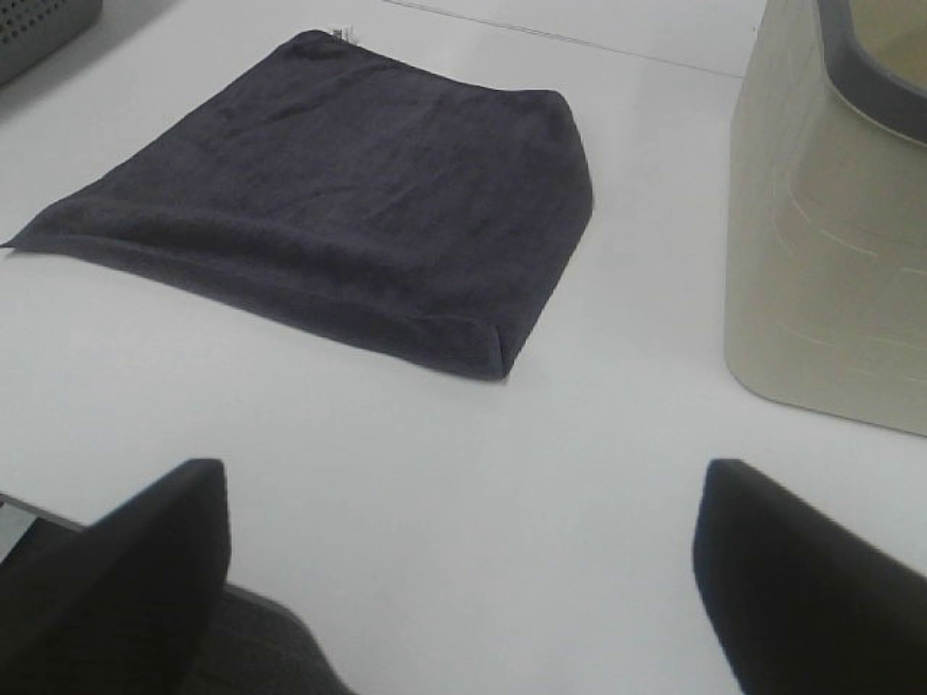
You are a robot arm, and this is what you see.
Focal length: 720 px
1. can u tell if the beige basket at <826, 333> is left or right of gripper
Right.
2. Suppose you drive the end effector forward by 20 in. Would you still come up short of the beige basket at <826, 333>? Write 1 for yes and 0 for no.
0
